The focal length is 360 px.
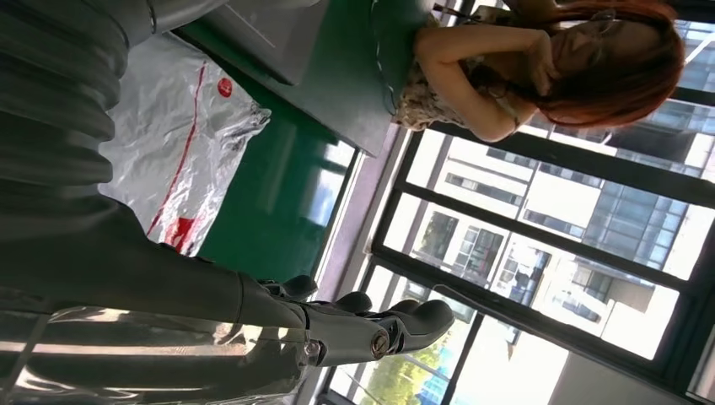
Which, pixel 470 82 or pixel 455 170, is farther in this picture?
pixel 455 170

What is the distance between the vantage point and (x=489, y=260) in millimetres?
2122

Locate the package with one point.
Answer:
[182,134]

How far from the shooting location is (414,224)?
233.9cm

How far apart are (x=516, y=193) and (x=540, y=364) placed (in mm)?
951

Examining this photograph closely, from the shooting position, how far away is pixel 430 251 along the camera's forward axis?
2282 mm

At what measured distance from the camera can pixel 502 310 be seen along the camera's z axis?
2038 mm

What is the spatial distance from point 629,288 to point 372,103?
1909 millimetres

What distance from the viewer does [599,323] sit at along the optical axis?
6.110ft

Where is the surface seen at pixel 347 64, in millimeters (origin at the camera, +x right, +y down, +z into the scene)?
(-12, -191, 485)

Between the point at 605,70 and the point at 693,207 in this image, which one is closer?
the point at 605,70

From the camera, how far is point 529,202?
204.1 centimetres

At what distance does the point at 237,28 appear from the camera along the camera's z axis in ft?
0.954

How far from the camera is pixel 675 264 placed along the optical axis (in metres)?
1.730

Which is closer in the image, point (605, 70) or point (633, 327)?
point (605, 70)

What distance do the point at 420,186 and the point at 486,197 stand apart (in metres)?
0.409

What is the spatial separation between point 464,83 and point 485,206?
64.62 inches

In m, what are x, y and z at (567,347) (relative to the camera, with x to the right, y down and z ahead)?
(1.095, 0.725, 1.865)
